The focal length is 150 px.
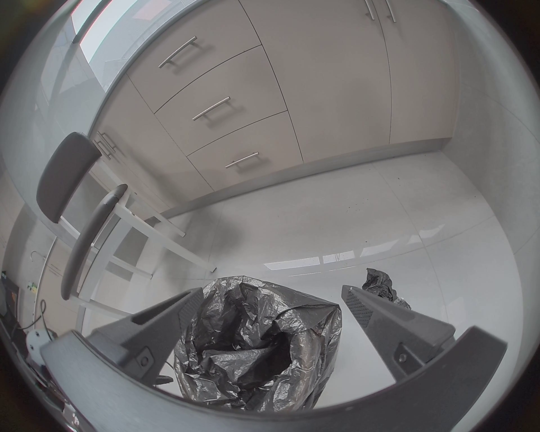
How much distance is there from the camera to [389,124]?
39.7 centimetres

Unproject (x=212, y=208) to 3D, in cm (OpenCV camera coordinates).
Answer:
(-34.1, -4.5, 83.1)

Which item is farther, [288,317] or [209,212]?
[209,212]

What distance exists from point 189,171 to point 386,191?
2.810ft

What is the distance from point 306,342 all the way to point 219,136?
617 mm

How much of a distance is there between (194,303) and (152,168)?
0.800 meters

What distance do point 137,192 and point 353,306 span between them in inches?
43.65

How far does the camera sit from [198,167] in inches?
23.63

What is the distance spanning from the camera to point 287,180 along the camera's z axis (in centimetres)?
71.7

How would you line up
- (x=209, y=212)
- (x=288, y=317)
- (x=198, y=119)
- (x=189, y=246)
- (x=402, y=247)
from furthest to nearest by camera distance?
(x=209, y=212), (x=189, y=246), (x=198, y=119), (x=402, y=247), (x=288, y=317)

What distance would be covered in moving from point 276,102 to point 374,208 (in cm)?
49.6

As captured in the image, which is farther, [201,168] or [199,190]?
[199,190]

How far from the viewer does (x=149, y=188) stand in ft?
2.251

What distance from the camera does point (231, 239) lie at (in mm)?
624

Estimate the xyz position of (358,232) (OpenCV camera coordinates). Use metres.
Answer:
(0.291, 0.053, 0.435)

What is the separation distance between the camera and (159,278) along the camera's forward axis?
0.645 m

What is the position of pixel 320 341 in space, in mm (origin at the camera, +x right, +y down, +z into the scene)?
(61, 152, 137)

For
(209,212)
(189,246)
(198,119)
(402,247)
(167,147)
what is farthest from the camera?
(209,212)

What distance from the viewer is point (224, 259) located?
0.570m

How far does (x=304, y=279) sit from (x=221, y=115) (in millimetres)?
604

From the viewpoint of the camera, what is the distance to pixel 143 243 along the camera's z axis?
2.986 ft

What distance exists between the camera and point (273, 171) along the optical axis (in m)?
0.613

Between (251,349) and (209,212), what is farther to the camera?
(209,212)
